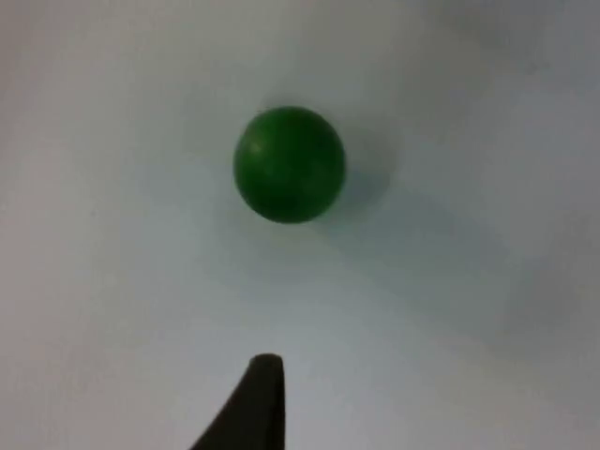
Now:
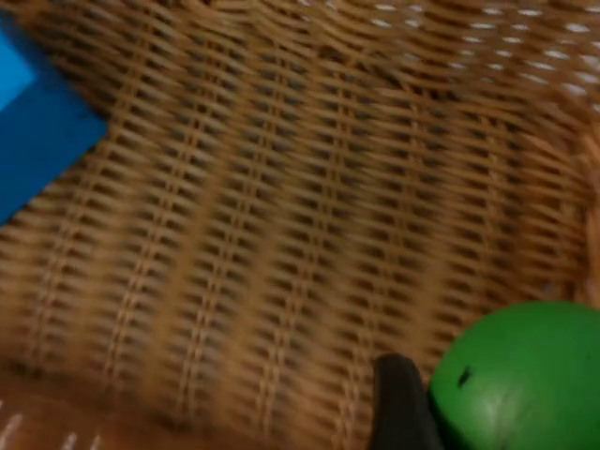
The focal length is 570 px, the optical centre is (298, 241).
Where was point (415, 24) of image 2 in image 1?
out of view
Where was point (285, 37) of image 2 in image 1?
out of view
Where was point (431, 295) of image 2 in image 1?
out of view
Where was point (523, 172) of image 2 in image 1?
out of view
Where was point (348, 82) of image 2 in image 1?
out of view
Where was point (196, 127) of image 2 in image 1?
out of view
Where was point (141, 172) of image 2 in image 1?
out of view
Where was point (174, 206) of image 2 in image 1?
out of view
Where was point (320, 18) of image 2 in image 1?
out of view
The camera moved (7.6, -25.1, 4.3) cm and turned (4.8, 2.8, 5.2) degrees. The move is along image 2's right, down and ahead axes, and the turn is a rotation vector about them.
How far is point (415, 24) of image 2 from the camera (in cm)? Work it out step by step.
In image 1: out of view, so can't triangulate
Depth ~ 18.1 cm
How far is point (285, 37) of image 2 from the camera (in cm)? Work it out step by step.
In image 1: out of view, so can't triangulate
Depth ~ 19.9 cm
